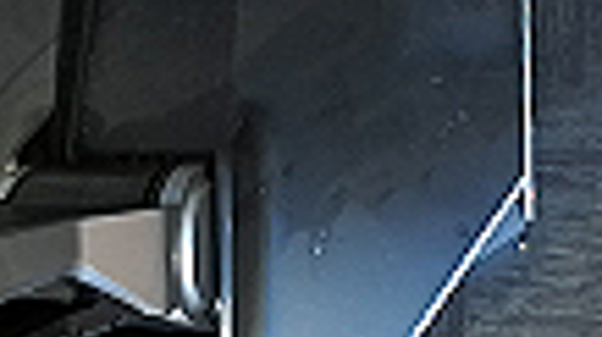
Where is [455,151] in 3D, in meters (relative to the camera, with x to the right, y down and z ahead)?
(0.118, -0.013, 0.391)

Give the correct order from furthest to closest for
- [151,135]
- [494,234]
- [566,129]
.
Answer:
1. [566,129]
2. [151,135]
3. [494,234]

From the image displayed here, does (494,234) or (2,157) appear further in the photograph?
(2,157)

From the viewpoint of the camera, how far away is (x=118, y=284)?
280 mm

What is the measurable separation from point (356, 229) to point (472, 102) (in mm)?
133

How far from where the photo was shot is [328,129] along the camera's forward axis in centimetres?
40.9

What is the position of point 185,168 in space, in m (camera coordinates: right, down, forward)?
(-0.091, 0.000, 0.370)

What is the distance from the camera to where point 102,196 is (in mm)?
349

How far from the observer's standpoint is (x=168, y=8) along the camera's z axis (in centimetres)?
48.6

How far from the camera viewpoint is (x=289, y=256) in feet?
1.32

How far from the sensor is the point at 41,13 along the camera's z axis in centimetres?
47.1

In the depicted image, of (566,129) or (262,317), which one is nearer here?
(262,317)

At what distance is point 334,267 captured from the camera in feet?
1.30

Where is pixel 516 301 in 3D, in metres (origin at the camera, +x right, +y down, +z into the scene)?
(0.274, 0.171, 0.655)

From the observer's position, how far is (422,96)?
39.8 centimetres

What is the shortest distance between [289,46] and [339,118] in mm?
77

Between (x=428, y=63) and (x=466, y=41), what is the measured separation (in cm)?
3.2

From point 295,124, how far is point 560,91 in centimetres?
40.5

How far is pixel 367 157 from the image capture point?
40.2 cm

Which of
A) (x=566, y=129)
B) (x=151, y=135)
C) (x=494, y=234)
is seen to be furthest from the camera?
(x=566, y=129)

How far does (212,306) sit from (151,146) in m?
0.17

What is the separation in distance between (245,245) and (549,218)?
0.43 meters
